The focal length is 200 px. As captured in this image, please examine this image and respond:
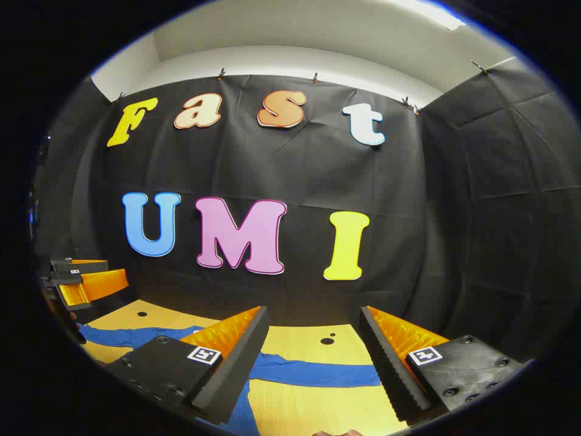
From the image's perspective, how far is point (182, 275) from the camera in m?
0.723

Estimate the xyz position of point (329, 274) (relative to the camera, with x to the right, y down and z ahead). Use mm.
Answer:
(153, 256, 737)

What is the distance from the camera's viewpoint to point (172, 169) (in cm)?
69.5

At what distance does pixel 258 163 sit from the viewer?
0.727m

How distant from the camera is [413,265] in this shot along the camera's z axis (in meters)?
0.747

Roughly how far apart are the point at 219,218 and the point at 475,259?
1041 mm

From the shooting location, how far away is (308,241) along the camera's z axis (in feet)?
2.401

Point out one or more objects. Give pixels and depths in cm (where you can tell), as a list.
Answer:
- blue sleeve (318, 373)
- table (299, 339): 64.6 cm
- blue garment (130, 335)

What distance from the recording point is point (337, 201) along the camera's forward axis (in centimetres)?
73.9

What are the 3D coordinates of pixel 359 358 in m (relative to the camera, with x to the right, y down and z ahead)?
(0.223, 0.562, 0.480)

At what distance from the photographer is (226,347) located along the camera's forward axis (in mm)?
79

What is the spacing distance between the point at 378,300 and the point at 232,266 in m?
0.666

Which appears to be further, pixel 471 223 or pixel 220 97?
pixel 220 97

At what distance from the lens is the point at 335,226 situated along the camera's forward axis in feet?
2.404

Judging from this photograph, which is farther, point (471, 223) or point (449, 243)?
point (449, 243)

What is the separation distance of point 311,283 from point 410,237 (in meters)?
0.498

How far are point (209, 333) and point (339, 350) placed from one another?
2.288 feet
